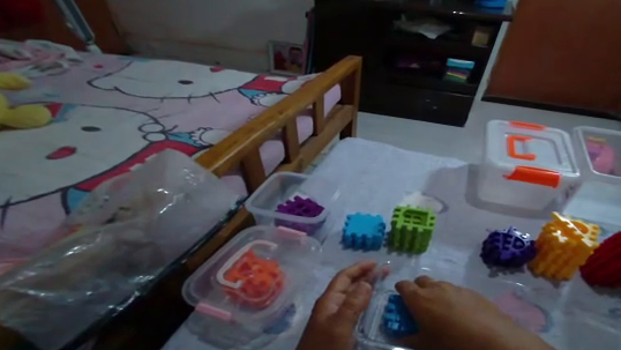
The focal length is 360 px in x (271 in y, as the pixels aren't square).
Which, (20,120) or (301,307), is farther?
(20,120)

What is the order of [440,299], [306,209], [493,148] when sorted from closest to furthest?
[440,299]
[306,209]
[493,148]

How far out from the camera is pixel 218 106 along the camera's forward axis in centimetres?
104.0

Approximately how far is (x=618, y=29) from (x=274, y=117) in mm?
2143

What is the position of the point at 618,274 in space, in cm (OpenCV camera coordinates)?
(37.2, 16.0, 36.5)

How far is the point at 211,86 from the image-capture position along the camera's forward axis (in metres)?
1.161

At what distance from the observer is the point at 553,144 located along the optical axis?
1.777 feet

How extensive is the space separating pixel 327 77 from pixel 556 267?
0.710 meters

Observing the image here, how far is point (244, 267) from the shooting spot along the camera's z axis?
403 mm

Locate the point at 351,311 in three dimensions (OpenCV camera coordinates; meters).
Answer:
(0.037, 0.161, 0.309)

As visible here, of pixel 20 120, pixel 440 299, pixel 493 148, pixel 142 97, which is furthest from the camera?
pixel 142 97

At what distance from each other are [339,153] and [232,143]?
0.214 metres

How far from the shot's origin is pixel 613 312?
1.197ft

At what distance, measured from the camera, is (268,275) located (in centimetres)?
39.2

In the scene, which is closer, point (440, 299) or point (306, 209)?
point (440, 299)

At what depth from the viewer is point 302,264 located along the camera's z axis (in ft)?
1.552

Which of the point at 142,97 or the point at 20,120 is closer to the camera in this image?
the point at 20,120

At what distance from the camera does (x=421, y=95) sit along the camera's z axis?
182.5 centimetres

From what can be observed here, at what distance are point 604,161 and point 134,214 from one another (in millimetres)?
1369

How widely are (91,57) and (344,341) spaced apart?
147.8cm

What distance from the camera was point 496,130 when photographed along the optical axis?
574 millimetres

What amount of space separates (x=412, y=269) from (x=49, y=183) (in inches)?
28.09

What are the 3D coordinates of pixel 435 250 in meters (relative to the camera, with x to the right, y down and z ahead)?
(0.175, 0.140, 0.473)
